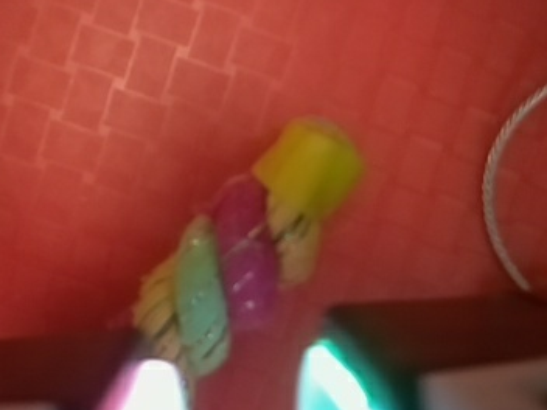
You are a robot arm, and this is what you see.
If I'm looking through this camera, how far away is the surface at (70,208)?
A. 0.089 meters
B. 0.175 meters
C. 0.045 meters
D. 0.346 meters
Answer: A
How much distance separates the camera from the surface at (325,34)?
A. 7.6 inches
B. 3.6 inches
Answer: B
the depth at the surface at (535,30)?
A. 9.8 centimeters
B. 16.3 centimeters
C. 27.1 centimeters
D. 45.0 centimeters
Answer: A
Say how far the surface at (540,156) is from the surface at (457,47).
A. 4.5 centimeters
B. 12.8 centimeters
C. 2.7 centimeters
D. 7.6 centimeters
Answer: C
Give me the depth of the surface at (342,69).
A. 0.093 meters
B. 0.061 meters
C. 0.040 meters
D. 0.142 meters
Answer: A
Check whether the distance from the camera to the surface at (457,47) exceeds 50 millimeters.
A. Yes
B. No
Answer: A
